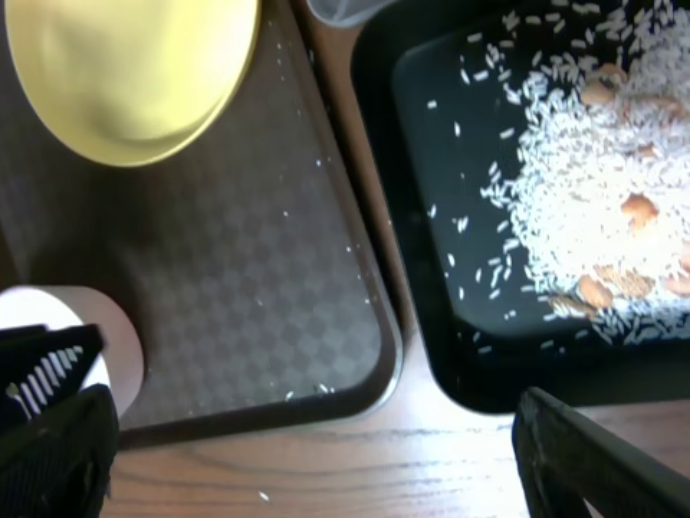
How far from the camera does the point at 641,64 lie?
0.209m

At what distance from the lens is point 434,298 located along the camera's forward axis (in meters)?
0.244

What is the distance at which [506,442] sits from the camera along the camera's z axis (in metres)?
0.257

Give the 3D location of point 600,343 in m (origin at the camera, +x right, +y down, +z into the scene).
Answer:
(0.122, 0.040, 0.233)

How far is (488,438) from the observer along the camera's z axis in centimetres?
26.0

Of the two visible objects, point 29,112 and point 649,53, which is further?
point 29,112

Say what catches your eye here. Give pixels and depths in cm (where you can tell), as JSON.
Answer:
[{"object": "bowl", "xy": [69, 318]}, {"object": "plate", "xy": [134, 72], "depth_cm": 28.4}, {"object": "rice", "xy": [601, 202], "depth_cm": 22.1}, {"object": "black tray", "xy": [430, 317], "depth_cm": 23.5}]

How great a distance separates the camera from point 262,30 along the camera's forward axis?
0.839ft

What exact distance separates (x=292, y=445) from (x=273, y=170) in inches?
6.89

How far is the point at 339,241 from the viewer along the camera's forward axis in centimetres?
26.4

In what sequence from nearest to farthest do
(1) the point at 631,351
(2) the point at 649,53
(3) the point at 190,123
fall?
(2) the point at 649,53, (1) the point at 631,351, (3) the point at 190,123

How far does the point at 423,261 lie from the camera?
0.242 m

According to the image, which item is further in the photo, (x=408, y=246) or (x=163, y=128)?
(x=163, y=128)

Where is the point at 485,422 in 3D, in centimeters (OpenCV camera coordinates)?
(7.6, 8.9, 25.9)

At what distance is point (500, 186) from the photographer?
0.769 feet

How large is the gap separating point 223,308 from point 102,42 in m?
0.188

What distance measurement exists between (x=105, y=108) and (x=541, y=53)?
0.258 metres

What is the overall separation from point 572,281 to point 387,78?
0.134 metres
